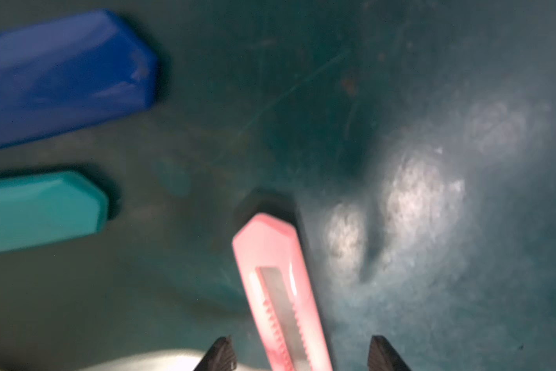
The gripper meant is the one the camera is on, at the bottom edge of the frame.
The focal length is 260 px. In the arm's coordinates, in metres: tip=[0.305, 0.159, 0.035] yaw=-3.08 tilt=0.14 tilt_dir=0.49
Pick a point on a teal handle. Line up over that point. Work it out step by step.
Teal handle: pixel (0, 215)
Going straight down, the gripper lands at: (307, 313)
Gap right in the picture ≈ -0.119 m
Gap up in the picture ≈ 0.038 m
Picture right, in the arm's axes = (cos(yaw), sin(yaw)) = (cos(-3.08), sin(-3.08)) = (-0.998, -0.062)
Picture up, in the arm's axes = (-sin(yaw), cos(yaw)) = (0.062, -0.998)
Move = gap right × picture right + gap up × picture up = -0.119 × (-0.998, -0.062) + 0.038 × (0.062, -0.998) = (0.121, -0.031) m
Goal = tip + move = (0.305, 0.159) + (0.121, -0.031) = (0.426, 0.128) m
Length of the move = √(0.121² + (-0.031)²) = 0.125 m
Already lined up (within 0.02 m)? 0.125 ≥ 0.02, so no
